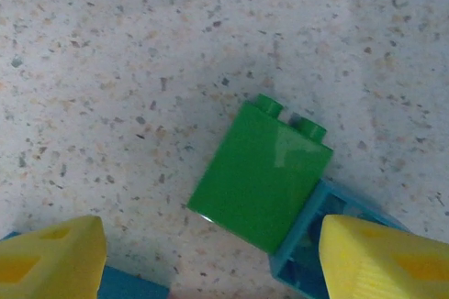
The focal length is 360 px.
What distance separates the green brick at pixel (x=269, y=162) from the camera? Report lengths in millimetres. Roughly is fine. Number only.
111

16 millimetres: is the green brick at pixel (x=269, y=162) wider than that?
yes

